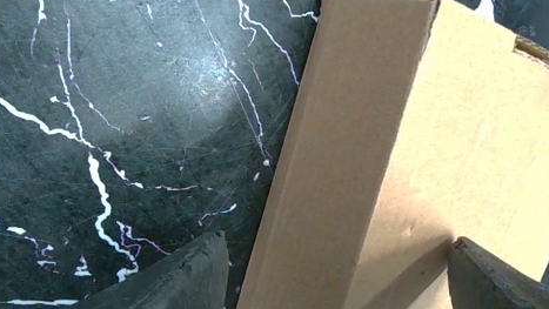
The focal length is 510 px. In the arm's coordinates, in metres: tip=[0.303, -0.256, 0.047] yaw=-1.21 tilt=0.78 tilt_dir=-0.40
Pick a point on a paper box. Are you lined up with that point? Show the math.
Paper box: at (467, 132)
Where the gripper would land, going straight down: (335, 243)
Error right in the image ≈ 0.027 m
Error up in the image ≈ 0.035 m
Image right, in the arm's axes = (cos(yaw), sin(yaw)) = (cos(-1.21), sin(-1.21)) = (0.353, -0.936)
Image up, in the arm's axes = (-sin(yaw), cos(yaw)) = (0.936, 0.353)
Move = error right * image right + error up * image up = 0.027 * (0.353, -0.936) + 0.035 * (0.936, 0.353) = (0.042, -0.013) m
New position = tip + move = (0.303, -0.256) + (0.042, -0.013) = (0.345, -0.269) m
Distance to move = sqrt(0.042^2 + (-0.013)^2) = 0.044 m
Lined up (within 0.02 m)? 0.044 >= 0.02, so no
